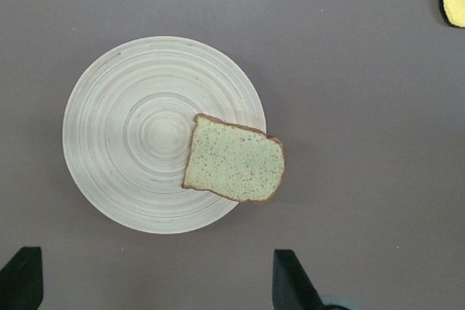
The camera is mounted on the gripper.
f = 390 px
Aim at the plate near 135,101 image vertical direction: up
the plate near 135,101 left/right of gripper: left
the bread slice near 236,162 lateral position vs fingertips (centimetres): right by 8
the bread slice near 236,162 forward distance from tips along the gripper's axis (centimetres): 40
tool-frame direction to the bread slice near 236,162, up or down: down
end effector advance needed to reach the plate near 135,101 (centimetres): 43
